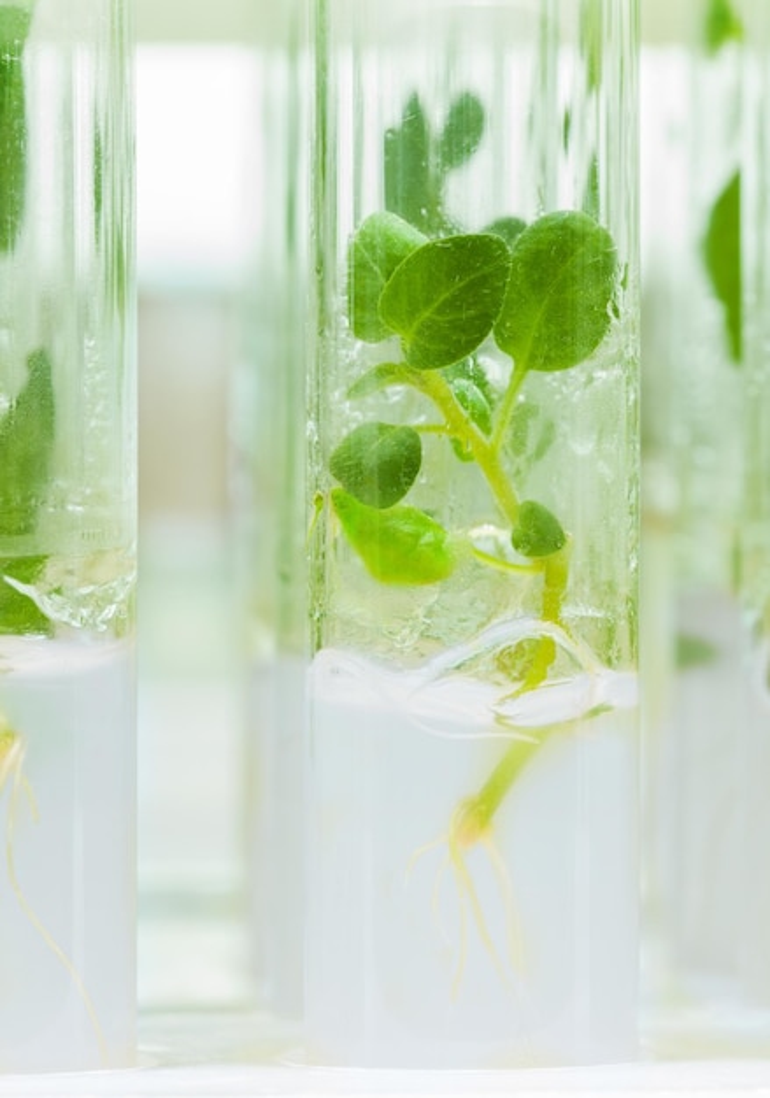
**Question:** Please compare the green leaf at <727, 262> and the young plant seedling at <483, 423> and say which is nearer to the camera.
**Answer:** The young plant seedling

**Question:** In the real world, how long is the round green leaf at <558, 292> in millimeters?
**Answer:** 12 mm

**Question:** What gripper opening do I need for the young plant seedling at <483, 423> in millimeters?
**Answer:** 19 mm

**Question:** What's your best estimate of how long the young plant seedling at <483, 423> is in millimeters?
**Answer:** 61 mm

